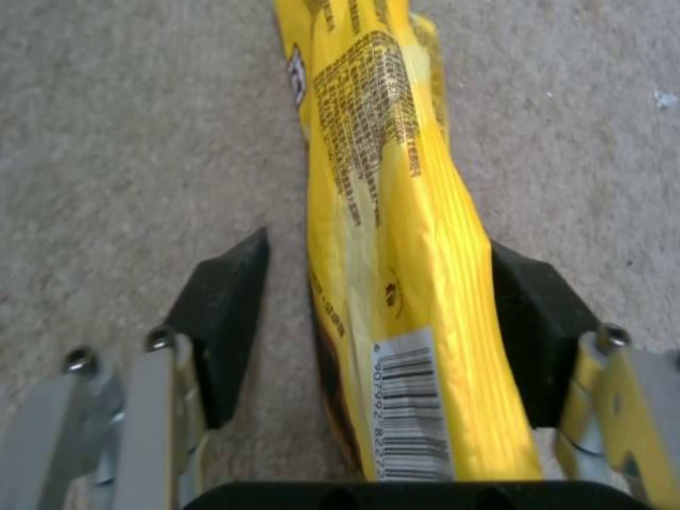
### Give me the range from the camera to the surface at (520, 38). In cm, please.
19.3 centimetres

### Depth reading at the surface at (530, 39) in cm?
19.5 centimetres

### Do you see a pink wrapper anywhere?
no

